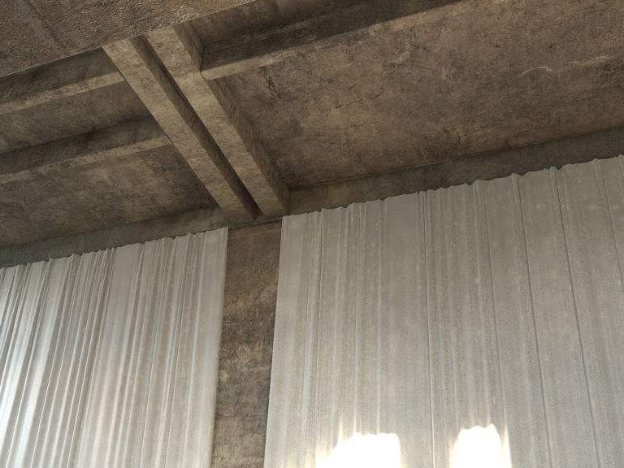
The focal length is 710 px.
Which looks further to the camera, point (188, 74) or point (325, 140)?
point (325, 140)

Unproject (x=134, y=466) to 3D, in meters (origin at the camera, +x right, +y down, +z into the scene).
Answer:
(-2.92, 3.82, 11.28)

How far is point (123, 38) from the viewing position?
3650 mm

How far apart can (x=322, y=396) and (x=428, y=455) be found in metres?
1.90

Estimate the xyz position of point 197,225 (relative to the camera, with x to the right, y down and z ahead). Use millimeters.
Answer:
(-2243, -161, 13968)

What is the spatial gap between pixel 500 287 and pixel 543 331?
976 mm

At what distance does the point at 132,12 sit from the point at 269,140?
899 centimetres

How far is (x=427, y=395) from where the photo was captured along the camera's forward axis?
1037cm

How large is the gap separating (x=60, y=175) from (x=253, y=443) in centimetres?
629

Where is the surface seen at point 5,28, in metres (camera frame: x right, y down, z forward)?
(-1.52, -1.01, 3.61)

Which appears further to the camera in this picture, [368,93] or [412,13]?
[368,93]

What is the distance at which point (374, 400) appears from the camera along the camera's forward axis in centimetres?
1057

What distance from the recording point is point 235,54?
34.3ft

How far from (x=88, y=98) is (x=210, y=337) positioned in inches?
173

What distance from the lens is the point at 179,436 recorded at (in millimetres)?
11345

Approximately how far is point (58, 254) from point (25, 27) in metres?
12.0

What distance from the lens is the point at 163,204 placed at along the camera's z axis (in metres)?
14.1

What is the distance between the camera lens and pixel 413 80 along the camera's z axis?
11299 millimetres

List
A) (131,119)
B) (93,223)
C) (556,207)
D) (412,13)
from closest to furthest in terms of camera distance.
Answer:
(412,13)
(556,207)
(131,119)
(93,223)

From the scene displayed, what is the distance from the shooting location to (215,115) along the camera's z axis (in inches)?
443

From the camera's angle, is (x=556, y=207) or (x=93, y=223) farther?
(x=93, y=223)

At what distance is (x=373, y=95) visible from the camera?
11579 mm

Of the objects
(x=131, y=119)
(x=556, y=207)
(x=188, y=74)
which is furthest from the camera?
(x=131, y=119)
